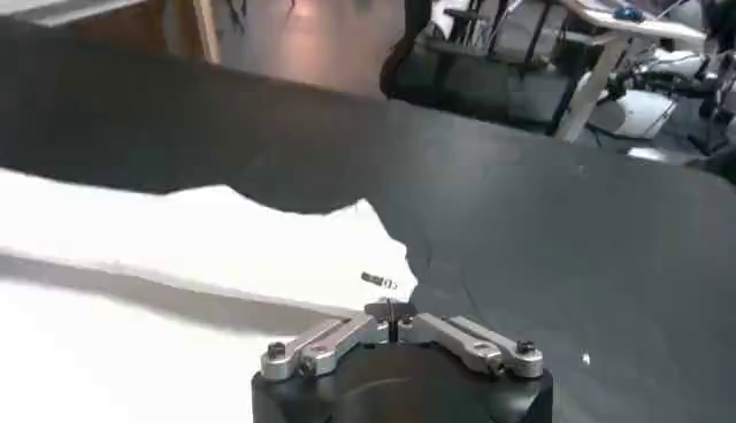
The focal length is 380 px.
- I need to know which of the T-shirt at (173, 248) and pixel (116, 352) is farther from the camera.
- the T-shirt at (173, 248)
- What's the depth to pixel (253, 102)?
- 49.1cm
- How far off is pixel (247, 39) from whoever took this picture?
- 300.5cm
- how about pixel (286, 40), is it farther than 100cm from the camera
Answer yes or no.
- yes
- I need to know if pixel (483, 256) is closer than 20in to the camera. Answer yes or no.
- yes
